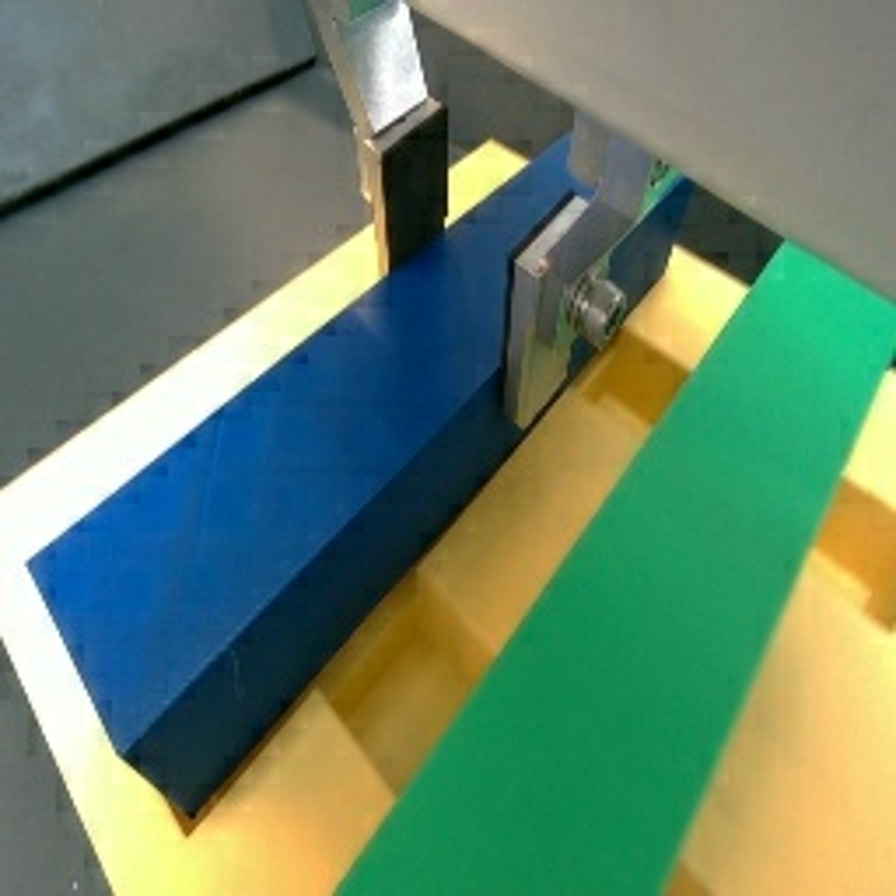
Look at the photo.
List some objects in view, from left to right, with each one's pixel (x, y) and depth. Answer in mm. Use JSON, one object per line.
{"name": "green rectangular block", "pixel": [586, 757], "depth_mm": 92}
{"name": "yellow tray", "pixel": [803, 799], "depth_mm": 114}

